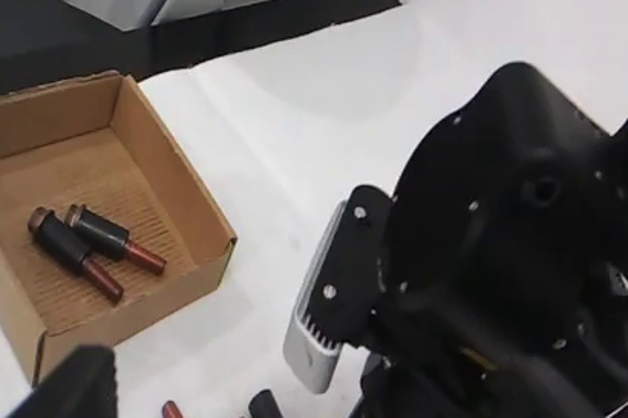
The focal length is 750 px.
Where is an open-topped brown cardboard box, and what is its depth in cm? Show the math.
Location: (19, 133)
Endpoints: (24, 92), (142, 329)
Size in pixels = √((142 − 24)² + (329 − 92)²) = 265 px
Physical size ≈ 16.3 cm
Distance from the camera = focal length × physical size ÷ size in pixels = 750 × 16.3 ÷ 265 = 46.1 cm
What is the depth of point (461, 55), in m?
0.715
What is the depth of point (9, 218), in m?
0.454
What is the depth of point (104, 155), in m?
0.514
